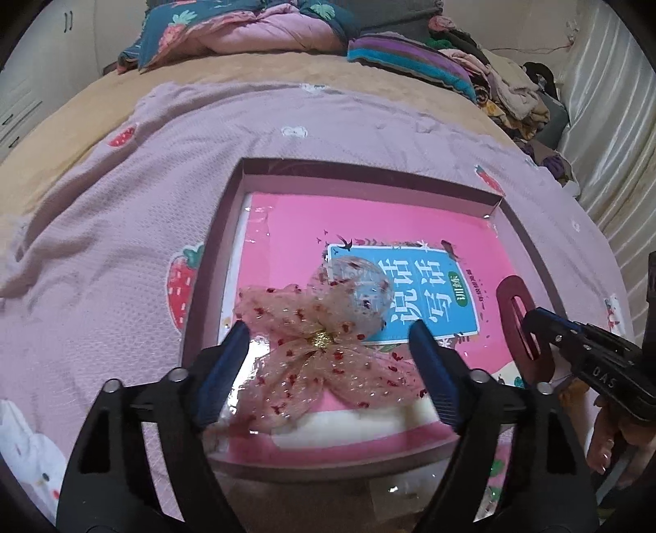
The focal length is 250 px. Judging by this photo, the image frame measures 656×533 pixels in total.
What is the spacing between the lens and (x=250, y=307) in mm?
138

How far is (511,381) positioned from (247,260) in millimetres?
237

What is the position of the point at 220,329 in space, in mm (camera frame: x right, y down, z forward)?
(-69, 44, 148)

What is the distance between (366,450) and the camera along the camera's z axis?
4.53 inches

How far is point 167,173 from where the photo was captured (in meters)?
0.208

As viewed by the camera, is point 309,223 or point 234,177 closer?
point 234,177

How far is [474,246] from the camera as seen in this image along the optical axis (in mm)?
238

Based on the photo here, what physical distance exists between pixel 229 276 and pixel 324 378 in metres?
0.099

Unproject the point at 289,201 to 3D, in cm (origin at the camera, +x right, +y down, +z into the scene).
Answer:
(-3.5, -5.5, 22.6)

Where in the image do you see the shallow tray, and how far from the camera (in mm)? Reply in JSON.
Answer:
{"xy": [368, 172], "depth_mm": 227}

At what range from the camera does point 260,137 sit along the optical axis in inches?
10.73

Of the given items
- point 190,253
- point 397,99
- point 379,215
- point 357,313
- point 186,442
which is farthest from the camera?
point 397,99

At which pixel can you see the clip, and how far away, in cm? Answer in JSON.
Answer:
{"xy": [518, 311], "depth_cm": 17.2}

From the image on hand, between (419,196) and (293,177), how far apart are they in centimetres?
13.1

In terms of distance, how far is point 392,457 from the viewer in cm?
11.1

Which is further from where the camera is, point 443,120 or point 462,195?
point 443,120

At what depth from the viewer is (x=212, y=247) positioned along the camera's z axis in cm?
15.0

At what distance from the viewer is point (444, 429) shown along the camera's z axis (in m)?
0.125

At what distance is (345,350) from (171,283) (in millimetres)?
128
